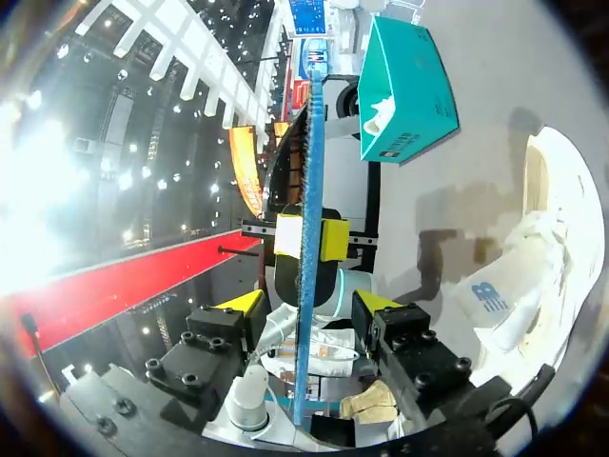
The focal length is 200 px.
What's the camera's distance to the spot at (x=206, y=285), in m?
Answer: 6.200 metres
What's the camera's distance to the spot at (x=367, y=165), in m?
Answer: 2.522 metres
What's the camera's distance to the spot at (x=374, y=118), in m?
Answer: 0.517 metres
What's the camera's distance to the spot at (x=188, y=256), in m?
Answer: 5.197 metres
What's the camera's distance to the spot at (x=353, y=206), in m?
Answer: 2.565 metres
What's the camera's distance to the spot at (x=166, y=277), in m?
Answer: 4.458 metres
